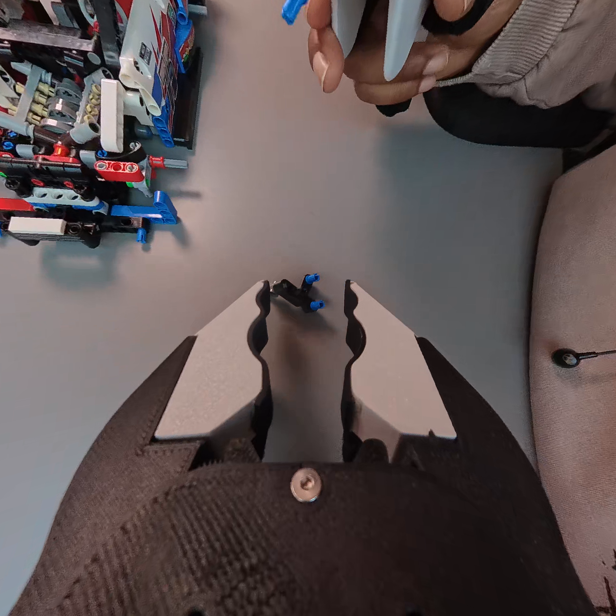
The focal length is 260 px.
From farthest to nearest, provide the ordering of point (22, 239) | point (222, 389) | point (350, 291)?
point (22, 239), point (350, 291), point (222, 389)

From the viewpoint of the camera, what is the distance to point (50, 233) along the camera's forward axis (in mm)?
139

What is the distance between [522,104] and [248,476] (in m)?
0.342

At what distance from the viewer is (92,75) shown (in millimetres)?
153

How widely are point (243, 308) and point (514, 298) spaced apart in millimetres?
205

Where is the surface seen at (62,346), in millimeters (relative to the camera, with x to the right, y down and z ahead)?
(-140, 22, 148)

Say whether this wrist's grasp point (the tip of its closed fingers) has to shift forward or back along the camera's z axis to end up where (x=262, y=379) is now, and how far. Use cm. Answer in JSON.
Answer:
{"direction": "back", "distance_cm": 7.6}

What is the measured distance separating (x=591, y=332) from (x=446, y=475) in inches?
7.15

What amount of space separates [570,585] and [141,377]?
175 mm

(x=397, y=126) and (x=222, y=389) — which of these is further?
(x=397, y=126)

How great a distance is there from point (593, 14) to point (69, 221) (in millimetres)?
362

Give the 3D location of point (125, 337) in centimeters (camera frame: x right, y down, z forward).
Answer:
(-10.9, 1.8, 15.4)

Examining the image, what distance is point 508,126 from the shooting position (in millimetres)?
226

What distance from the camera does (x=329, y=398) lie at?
160mm

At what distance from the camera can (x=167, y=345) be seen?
0.156 metres

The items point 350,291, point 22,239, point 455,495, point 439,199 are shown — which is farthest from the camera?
point 439,199

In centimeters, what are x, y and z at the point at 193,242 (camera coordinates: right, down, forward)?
(-7.7, -4.4, 17.5)

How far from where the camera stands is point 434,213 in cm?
20.8

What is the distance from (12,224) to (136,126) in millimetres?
99

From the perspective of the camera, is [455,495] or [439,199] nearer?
[455,495]

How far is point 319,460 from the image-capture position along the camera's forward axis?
5.92 inches

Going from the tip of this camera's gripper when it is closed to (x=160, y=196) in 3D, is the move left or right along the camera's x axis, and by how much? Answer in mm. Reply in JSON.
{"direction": "left", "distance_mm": 88}

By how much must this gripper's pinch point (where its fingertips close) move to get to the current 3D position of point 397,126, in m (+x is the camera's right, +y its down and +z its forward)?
(0.079, -0.146, 0.076)

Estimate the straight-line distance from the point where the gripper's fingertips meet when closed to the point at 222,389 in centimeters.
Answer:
9.1

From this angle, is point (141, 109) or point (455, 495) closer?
point (455, 495)

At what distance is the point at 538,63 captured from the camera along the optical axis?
196 mm

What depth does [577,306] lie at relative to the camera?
16.9cm
